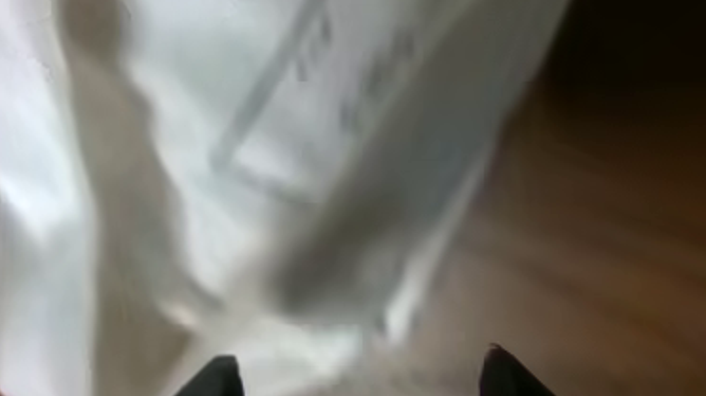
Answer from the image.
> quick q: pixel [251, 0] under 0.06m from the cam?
Nope.
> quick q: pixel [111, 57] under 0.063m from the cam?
Nope.
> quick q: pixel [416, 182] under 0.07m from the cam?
Nope.
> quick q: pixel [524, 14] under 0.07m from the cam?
Nope.
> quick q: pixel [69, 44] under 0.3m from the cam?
Yep.
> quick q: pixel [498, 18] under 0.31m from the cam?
Yep.
